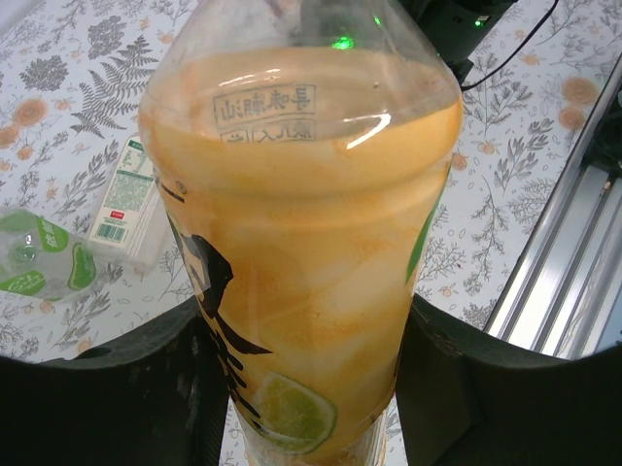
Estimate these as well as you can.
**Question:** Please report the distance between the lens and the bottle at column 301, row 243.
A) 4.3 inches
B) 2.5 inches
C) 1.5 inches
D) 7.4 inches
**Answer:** B)

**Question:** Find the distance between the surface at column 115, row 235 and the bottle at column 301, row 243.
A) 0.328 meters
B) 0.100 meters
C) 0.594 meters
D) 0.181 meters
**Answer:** A)

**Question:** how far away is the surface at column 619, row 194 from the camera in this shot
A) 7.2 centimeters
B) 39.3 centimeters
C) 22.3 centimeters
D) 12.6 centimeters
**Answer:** B)

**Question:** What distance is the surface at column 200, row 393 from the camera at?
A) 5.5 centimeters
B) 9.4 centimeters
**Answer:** B)

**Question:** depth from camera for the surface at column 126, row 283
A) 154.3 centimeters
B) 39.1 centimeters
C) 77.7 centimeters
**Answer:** B)

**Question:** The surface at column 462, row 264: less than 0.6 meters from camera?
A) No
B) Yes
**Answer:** B)

